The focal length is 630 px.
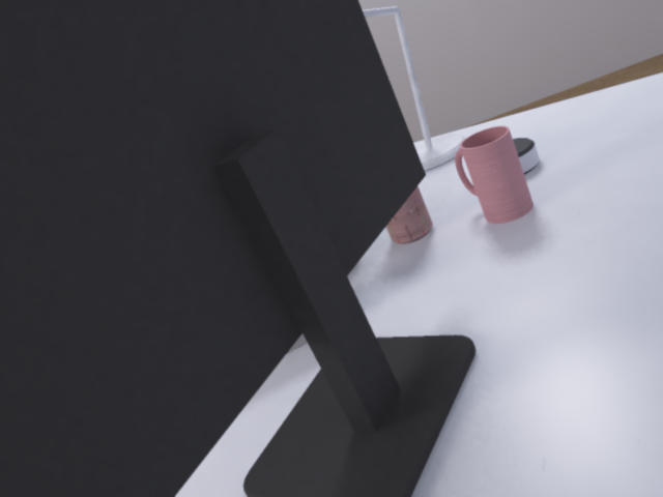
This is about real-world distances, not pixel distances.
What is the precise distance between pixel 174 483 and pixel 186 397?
2.16 inches

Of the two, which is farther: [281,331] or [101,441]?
[281,331]

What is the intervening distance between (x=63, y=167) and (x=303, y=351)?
1.414 feet

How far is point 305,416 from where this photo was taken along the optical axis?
0.616 metres

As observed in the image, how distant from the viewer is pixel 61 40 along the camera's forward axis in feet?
1.246

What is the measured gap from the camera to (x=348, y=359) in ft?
1.742

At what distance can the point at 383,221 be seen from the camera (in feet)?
2.138

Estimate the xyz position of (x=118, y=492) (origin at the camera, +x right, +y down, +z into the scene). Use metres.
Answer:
(-0.128, 0.146, 0.376)

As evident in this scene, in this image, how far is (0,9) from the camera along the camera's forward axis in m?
0.352

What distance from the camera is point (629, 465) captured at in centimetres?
43.2

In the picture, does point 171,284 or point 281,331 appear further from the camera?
point 281,331

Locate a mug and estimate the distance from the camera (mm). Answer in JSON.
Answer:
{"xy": [494, 174], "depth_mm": 791}

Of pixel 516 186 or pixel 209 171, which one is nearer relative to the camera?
pixel 209 171

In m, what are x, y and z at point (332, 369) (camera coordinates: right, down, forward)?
(0.000, 0.102, 0.533)

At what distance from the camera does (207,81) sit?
0.473m

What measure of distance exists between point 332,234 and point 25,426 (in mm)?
311

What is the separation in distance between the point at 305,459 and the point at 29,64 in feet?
1.266

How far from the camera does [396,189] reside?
679 millimetres
